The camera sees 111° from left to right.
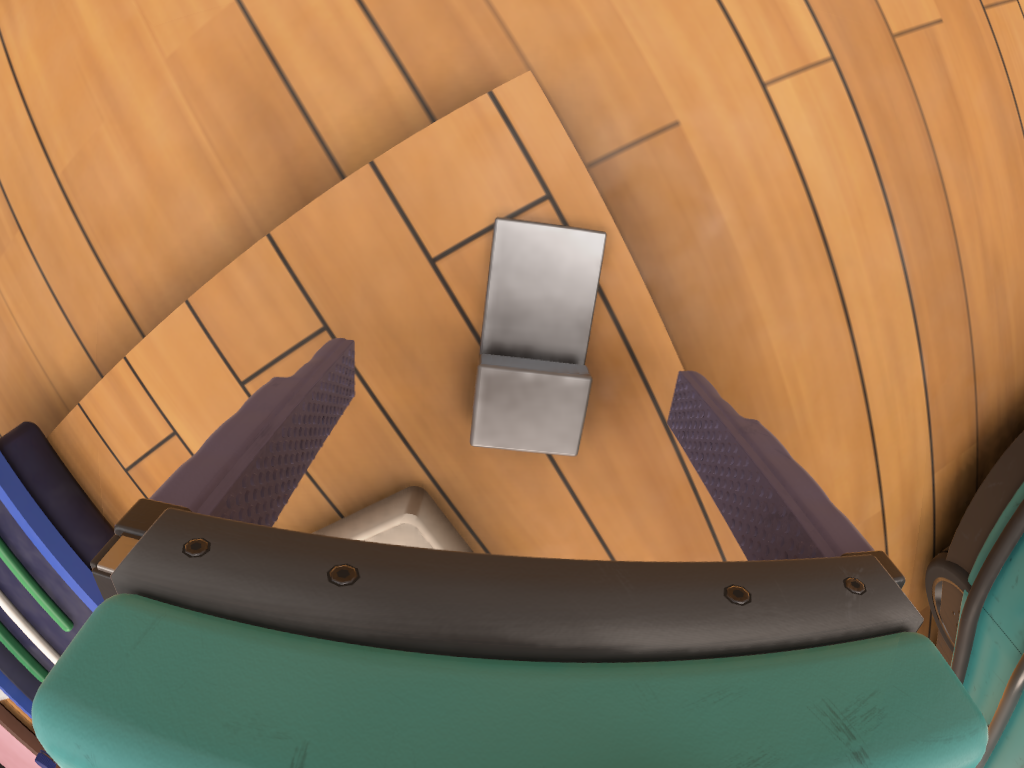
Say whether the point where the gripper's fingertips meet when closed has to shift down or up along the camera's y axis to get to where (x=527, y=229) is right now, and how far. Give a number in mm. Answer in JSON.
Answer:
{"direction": "up", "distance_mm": 67}

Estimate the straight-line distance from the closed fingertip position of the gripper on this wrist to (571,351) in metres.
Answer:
0.047

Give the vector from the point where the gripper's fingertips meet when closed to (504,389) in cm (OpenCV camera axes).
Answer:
(-0.5, 0.3, 1.8)

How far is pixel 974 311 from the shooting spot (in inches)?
11.86

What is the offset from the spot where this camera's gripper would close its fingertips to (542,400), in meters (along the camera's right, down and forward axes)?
(0.011, 0.008, 0.020)

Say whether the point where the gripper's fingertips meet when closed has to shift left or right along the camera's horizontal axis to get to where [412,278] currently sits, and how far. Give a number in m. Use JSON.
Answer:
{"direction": "left", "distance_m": 0.047}

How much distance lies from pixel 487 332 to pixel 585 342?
0.045 metres

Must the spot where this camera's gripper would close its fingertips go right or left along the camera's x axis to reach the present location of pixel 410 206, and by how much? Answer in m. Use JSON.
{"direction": "left", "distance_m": 0.046}

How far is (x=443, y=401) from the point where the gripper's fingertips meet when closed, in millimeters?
60

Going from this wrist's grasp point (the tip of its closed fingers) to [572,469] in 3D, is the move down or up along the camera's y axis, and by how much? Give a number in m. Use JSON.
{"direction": "down", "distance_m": 0.045}

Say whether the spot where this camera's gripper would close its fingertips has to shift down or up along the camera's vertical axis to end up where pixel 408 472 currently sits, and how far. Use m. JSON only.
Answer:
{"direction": "down", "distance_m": 0.047}

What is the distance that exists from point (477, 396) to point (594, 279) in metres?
0.074

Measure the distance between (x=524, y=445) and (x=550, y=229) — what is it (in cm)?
9.6

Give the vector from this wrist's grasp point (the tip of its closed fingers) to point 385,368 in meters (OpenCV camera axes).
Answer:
(-0.062, -0.007, 0.041)

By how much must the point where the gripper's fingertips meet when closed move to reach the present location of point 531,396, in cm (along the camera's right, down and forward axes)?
(0.7, 0.6, 1.9)

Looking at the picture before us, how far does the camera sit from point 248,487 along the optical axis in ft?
0.364

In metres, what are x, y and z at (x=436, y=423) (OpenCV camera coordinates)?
(-0.037, 0.020, 0.261)

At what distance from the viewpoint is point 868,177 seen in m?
0.269

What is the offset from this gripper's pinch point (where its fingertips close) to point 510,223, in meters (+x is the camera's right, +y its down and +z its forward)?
(-0.002, -0.069, 0.014)

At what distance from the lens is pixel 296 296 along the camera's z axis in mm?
235
